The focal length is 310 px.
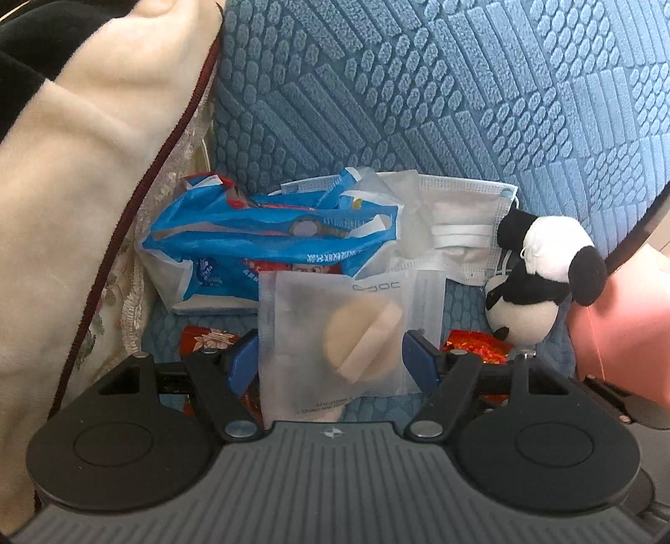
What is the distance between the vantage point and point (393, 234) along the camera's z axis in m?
0.166

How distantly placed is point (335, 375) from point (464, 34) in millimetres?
205

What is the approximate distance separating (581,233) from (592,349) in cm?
13.9

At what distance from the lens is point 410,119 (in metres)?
0.183

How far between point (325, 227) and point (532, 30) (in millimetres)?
174

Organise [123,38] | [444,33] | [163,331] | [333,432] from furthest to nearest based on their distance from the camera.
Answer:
[163,331], [444,33], [123,38], [333,432]

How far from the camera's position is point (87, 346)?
11.3 cm

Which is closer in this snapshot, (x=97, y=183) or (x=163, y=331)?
(x=97, y=183)

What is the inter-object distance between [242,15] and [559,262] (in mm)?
247

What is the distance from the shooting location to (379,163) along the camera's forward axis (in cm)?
21.2

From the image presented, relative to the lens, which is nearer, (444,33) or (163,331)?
(444,33)

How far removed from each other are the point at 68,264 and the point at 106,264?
0.080ft

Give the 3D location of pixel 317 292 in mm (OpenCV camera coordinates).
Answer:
(-9, 14, 156)

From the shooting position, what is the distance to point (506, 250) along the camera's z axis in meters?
0.234

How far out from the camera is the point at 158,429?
2.12 inches

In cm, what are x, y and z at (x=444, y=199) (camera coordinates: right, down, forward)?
(8.3, -5.0, 22.5)

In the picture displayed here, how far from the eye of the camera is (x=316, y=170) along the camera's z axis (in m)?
0.215

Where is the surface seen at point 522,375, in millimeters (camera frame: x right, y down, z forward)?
(57, 34, 80)

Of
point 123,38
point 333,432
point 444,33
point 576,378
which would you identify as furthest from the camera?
point 576,378

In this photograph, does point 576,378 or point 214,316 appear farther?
point 576,378

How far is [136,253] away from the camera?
0.144m

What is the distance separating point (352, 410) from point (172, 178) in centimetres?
17.2

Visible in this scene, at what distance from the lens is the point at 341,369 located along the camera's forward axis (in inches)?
6.30
